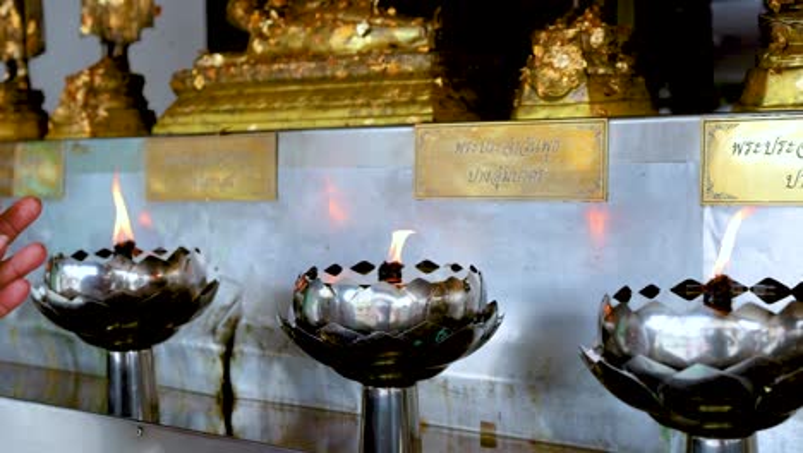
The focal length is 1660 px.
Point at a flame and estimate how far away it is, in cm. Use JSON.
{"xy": [120, 215], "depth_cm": 139.4}
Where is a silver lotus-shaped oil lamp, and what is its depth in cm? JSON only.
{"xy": [126, 308], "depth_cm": 132.9}
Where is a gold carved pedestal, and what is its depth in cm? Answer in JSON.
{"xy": [580, 72], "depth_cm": 137.4}
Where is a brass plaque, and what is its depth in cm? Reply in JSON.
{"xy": [513, 160], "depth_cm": 133.9}
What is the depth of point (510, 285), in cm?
135.4
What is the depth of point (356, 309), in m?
1.184
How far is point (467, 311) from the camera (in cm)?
121.0
